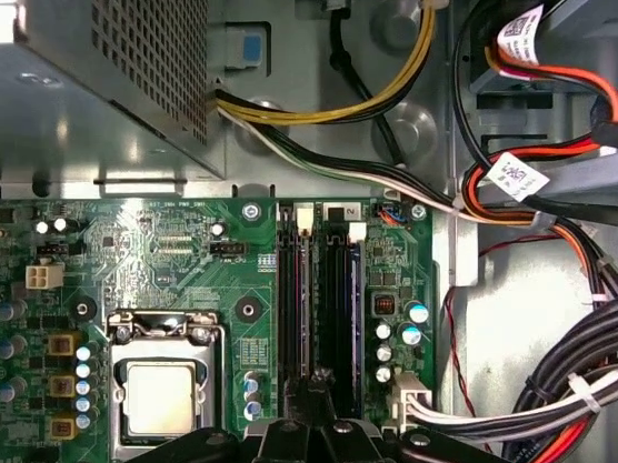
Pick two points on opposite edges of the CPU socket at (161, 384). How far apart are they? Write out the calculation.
Real size ≈ 4.9 cm
Edges: (110, 386), (224, 383)
Size in pixels = √((224 − 110)² + (386 − 383)²) = 114 px
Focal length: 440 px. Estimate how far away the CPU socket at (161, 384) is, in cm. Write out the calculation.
Distance from the camera = focal length × real size ÷ size in pixels = 440 × 4.9 ÷ 114 = 18.9 cm
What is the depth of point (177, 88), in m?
0.13
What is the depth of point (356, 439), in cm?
10.1
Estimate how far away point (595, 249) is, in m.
0.16
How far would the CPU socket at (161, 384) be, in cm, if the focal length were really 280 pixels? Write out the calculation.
Distance from the camera = focal length × real size ÷ size in pixels = 280 × 4.9 ÷ 114 = 12.0 cm
